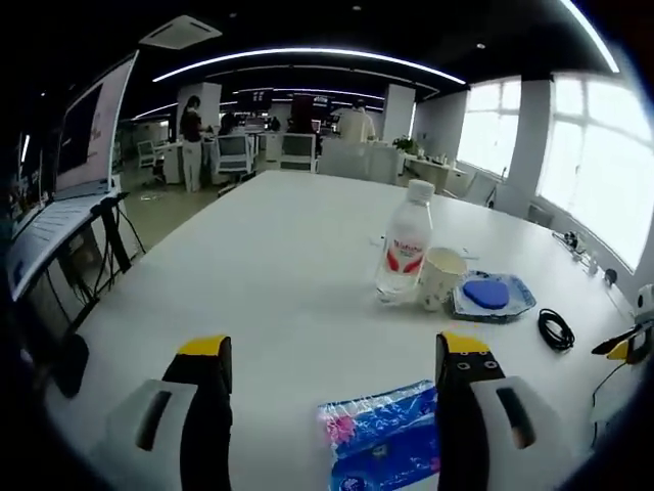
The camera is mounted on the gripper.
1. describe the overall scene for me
It's a wide-angle view of an open office with a dark ceiling, strip lights and bright windows on the right. A big white table fills the foreground with a few items on it, and two black and yellow gripper fingers show at the bottom. People and chairs are visible in the background.
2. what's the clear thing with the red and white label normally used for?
It's a bottle for holding drinking water.
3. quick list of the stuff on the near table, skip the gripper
Bottle, cup, two blue packets, blue oval object, black cable coil
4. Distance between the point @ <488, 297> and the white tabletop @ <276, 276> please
36.9 cm
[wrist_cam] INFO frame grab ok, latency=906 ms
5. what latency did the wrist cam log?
906 ms
